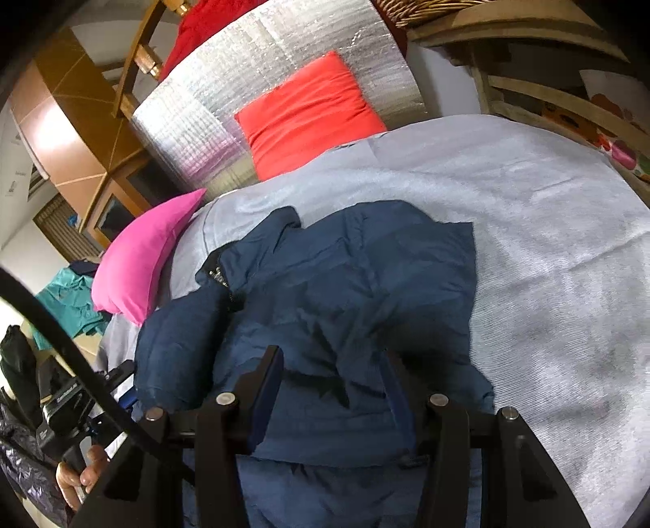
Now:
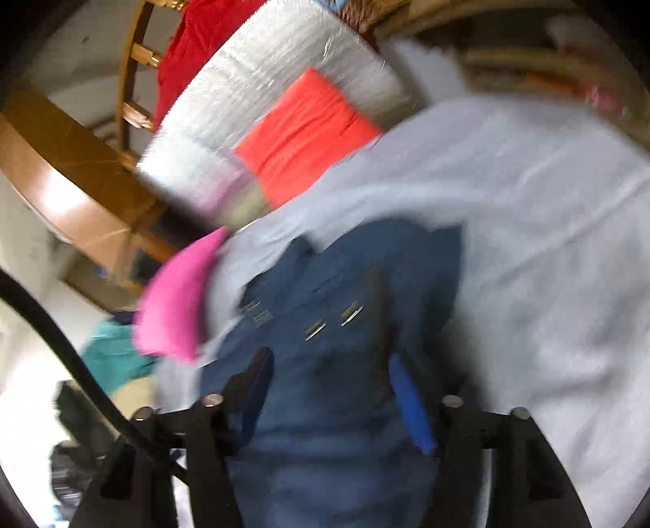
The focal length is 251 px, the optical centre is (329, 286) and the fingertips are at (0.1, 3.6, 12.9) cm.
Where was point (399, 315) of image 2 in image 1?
[390, 305]
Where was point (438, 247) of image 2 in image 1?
[447, 240]
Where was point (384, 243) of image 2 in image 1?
[383, 228]
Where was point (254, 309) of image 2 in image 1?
[221, 277]
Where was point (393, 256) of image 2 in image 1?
[391, 242]
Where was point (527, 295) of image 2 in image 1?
[530, 308]
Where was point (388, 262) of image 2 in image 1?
[385, 248]
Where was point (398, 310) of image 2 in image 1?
[390, 299]
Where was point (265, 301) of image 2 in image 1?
[233, 270]
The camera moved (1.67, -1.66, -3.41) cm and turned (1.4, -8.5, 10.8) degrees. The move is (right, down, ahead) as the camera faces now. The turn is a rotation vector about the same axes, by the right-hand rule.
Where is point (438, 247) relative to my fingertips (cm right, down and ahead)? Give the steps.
Match in image 1: (447, 240)
Lens distortion: small
With the camera's turn undone = (447, 240) rotated by (-1.4, 8.5, -10.8) degrees = (484, 216)
Parallax in x = 484 − 438 = 46 px
Pixels from centre = 484 − 329 = 155 px
Depth = (focal length × move right − pixels from centre × move ahead) ÷ parallax = (251 × 1.67 − 155 × (-3.41)) ÷ 46 = (419.17 − (-528.55)) ÷ 46 = 947.72 ÷ 46 = 20.6 cm
Right of the camera ≈ 9.7 cm
Down from the camera ≈ -3.4 cm
From the fingertips = (right, down, depth) − fingertips = (9.7, -3.4, 20.6) − (0.1, 3.6, 12.9) = (9.6, -7.0, 7.7) cm
Would closing now pinch that exact spot? no
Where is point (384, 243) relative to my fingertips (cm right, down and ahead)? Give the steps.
Match in image 1: (383, 228)
Lens distortion: small
With the camera's turn undone = (383, 228) rotated by (-1.4, 8.5, -10.8) degrees = (411, 219)
Parallax in x = 411 − 384 = 27 px
Pixels from centre = 411 − 329 = 82 px
Depth = (focal length × move right − pixels from centre × move ahead) ÷ parallax = (251 × 1.67 − 82 × (-3.41)) ÷ 27 = (419.17 − (-279.62)) ÷ 27 = 698.79 ÷ 27 = 25.9 cm
Right of the camera ≈ 5.9 cm
Down from the camera ≈ -4.5 cm
From the fingertips = (right, down, depth) − fingertips = (5.9, -4.5, 25.9) − (0.1, 3.6, 12.9) = (5.8, -8.1, 13.0) cm
Would closing now pinch that exact spot? no
